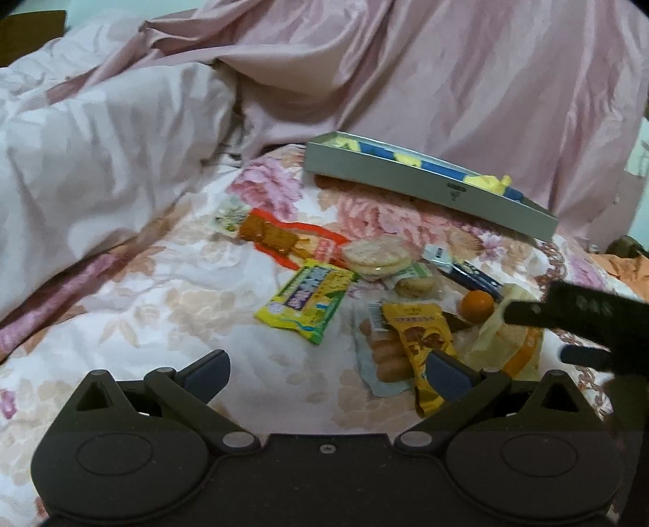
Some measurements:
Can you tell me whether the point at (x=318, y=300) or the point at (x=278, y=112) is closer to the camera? point at (x=318, y=300)
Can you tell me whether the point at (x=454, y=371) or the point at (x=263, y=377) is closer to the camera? point at (x=454, y=371)
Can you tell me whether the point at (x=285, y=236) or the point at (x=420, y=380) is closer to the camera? point at (x=420, y=380)
